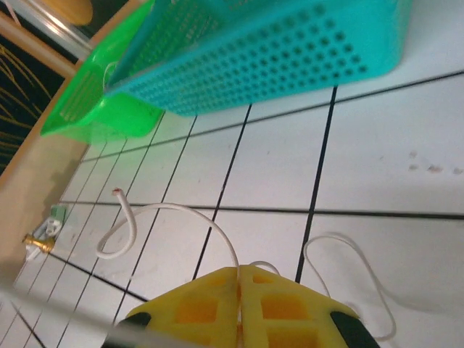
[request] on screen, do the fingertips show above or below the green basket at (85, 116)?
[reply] The fingertips appear below the green basket at (85, 116) in the frame.
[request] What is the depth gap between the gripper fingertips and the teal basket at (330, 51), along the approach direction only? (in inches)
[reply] Looks like 5.9 in.
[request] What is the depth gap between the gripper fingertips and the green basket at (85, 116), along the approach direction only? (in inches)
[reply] Looks like 12.6 in.
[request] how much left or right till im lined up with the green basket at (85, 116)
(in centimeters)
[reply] It comes to 20.4 cm to the left.
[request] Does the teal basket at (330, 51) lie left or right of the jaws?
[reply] The answer is right.
